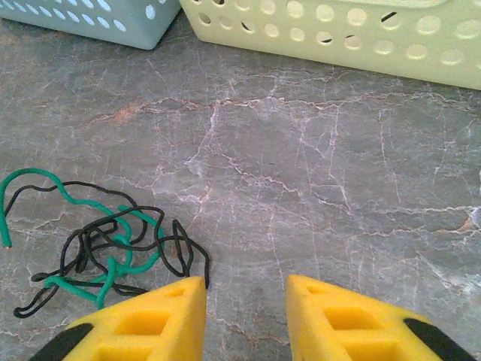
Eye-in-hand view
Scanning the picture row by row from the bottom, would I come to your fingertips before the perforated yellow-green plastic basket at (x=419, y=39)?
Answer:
Yes.
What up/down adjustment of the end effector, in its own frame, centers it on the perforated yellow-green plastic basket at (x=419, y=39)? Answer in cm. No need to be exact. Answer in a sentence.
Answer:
The gripper's vertical error to the perforated yellow-green plastic basket at (x=419, y=39), expressed in its own frame, is 7 centimeters up.
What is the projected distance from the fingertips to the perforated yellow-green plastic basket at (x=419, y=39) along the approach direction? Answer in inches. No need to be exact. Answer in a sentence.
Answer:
The perforated yellow-green plastic basket at (x=419, y=39) lies ahead of the gripper tips, along the gripper axis, by 3 inches.
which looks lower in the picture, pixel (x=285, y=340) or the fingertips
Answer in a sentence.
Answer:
In the picture, pixel (x=285, y=340) appears lower than the fingertips.
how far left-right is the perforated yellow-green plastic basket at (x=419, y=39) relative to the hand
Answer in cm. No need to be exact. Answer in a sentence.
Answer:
Measured sideways from the fingers, the position of the perforated yellow-green plastic basket at (x=419, y=39) is 8 centimeters to the right.
